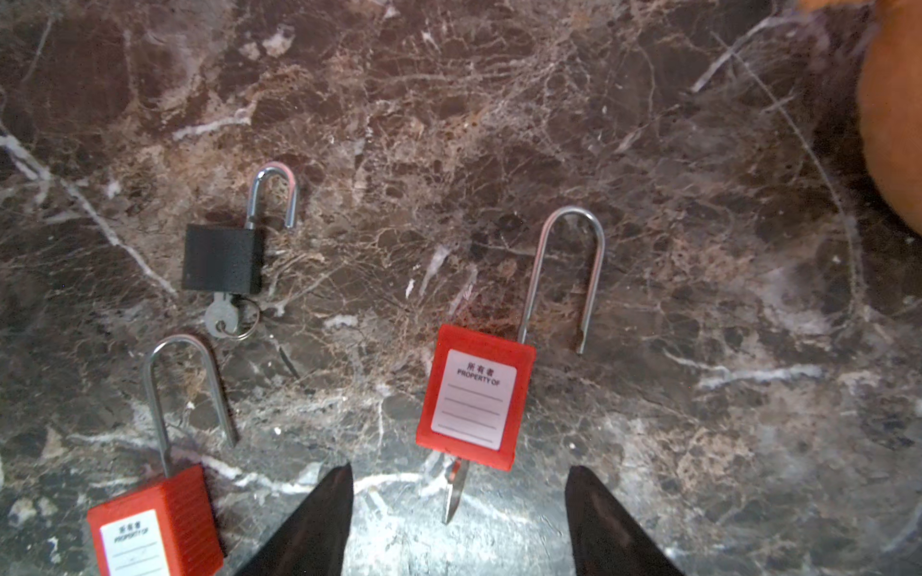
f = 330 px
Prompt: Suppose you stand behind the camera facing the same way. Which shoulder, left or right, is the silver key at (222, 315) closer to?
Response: Left.

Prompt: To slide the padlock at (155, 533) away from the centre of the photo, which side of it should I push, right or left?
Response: Right.

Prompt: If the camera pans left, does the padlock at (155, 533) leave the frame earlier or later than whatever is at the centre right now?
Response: Later.

